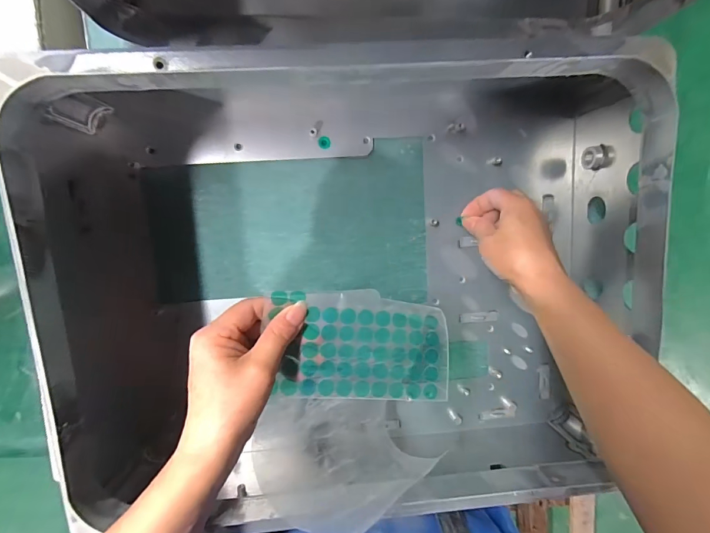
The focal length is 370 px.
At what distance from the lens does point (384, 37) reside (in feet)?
1.097

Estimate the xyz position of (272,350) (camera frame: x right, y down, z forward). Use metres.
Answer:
(-0.053, 0.054, 0.235)

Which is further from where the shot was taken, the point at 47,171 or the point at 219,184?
the point at 219,184

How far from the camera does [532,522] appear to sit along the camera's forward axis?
114.6 cm

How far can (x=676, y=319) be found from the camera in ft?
4.258

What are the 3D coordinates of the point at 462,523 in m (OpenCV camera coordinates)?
(0.104, 0.249, 0.345)

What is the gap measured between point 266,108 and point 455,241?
220 millimetres

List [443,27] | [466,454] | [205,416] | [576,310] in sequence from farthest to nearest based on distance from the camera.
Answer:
1. [466,454]
2. [443,27]
3. [576,310]
4. [205,416]

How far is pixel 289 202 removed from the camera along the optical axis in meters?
0.363

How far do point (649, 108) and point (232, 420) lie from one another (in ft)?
1.118

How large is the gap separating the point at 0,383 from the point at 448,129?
499 millimetres

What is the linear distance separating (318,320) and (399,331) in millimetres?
61

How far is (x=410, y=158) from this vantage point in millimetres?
362

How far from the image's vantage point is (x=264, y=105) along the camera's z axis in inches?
13.37

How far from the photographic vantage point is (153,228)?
0.364 meters

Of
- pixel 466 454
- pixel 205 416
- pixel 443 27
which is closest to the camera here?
pixel 205 416

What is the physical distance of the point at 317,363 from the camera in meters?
0.260

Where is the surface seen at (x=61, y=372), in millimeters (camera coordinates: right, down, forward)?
(-192, 70, 239)

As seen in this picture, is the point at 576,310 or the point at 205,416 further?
the point at 576,310

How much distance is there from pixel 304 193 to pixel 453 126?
157mm

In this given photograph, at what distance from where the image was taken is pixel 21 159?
22.5 centimetres

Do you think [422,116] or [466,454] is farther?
[466,454]

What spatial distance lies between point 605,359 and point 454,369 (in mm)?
170
